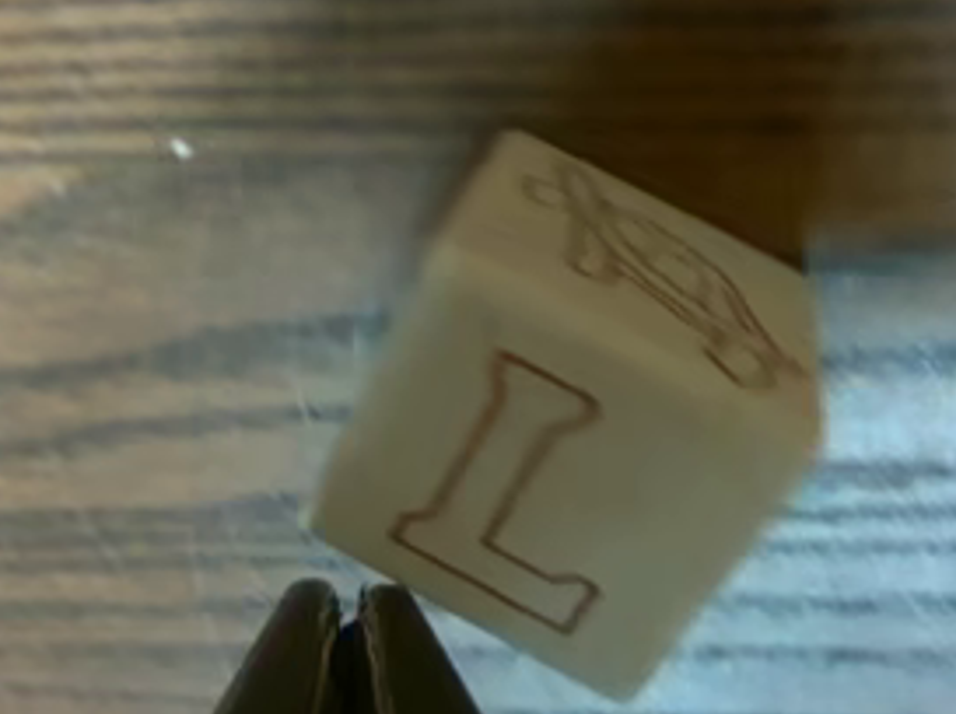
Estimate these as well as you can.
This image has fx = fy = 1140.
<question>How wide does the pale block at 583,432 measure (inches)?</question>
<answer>Looks like 1.2 in.</answer>
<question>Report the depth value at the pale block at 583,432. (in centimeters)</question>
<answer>It's roughly 8.3 cm from the lens.</answer>
